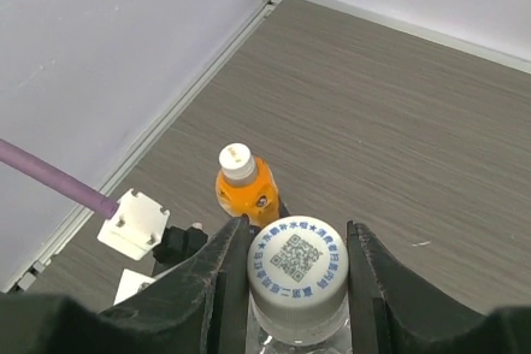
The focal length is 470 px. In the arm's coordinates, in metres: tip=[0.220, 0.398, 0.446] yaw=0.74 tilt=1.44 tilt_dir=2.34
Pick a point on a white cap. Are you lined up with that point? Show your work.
White cap: pixel (298, 265)
Spot straight below the gripper: (301, 233)
Error right in the picture ≈ 0.002 m
Error up in the picture ≈ -0.017 m
Picture right, in the arm's axes = (cos(yaw), sin(yaw)) = (cos(0.74), sin(0.74)) = (0.738, 0.674)
Picture up, in the arm's axes = (-sin(yaw), cos(yaw)) = (-0.674, 0.738)
Move = error right × picture right + error up × picture up = 0.002 × (0.738, 0.674) + (-0.017) × (-0.674, 0.738) = (0.013, -0.011) m
New position = tip + move = (0.220, 0.398) + (0.013, -0.011) = (0.233, 0.387) m
Distance to move = √(0.013² + (-0.011)²) = 0.017 m
Lined up (within 0.02 m)? 0.017 < 0.02, so yes
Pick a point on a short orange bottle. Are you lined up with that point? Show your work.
Short orange bottle: pixel (246, 193)
Spot straight below the gripper: (301, 233)
Error right in the picture ≈ -0.094 m
Error up in the picture ≈ 0.159 m
Picture right, in the arm's axes = (cos(yaw), sin(yaw)) = (cos(0.74), sin(0.74)) = (0.738, 0.674)
Picture up, in the arm's axes = (-sin(yaw), cos(yaw)) = (-0.674, 0.738)
Move = error right × picture right + error up × picture up = -0.094 × (0.738, 0.674) + 0.159 × (-0.674, 0.738) = (-0.177, 0.054) m
New position = tip + move = (0.220, 0.398) + (-0.177, 0.054) = (0.043, 0.452) m
Distance to move = √((-0.177)² + 0.054²) = 0.185 m
Lined up (within 0.02 m)? 0.185 ≥ 0.02, so no
